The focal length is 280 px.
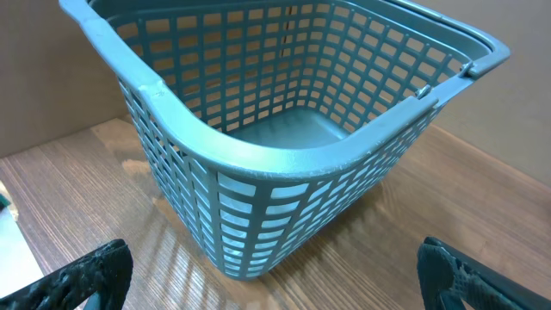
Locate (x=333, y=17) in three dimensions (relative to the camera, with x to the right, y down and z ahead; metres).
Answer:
(0.102, -0.245, 0.495)

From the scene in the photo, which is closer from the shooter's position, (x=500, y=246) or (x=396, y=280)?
(x=396, y=280)

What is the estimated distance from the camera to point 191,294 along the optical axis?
34.2 centimetres

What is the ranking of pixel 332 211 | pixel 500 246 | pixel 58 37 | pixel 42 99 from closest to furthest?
pixel 332 211 < pixel 58 37 < pixel 42 99 < pixel 500 246

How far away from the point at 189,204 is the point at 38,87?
1.158 ft

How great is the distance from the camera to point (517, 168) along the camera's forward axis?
2.107 feet

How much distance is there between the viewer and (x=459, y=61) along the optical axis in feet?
1.25

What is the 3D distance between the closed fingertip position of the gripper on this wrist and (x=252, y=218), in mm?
102

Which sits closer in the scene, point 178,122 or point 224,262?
point 178,122

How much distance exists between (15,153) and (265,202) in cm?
49.4

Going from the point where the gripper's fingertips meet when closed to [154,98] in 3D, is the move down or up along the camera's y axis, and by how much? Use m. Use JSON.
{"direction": "up", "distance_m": 0.063}

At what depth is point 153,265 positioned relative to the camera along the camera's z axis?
1.179ft

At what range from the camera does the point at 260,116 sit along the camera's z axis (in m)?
0.55

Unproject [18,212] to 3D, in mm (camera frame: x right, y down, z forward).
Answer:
(-356, 78, 381)

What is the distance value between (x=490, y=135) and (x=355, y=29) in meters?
0.44

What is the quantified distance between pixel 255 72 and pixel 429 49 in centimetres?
26.8

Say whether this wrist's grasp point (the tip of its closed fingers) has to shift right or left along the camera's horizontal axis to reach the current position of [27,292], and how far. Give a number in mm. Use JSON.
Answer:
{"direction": "left", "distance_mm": 55}

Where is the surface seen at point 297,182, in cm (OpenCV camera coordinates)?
(1.0, 1.3, 13.1)

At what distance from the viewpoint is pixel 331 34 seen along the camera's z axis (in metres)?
0.51

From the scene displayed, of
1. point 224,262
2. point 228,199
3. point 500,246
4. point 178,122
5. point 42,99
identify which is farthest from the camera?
point 500,246

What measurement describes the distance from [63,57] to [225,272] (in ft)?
1.30

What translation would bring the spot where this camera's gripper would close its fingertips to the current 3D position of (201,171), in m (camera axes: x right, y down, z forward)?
(-0.045, -0.024, 0.076)

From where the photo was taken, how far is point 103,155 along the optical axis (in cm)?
47.4

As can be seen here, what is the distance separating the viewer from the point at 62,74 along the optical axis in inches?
16.91

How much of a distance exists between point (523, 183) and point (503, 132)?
121 millimetres

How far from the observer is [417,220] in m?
0.48

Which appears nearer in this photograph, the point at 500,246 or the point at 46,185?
the point at 46,185
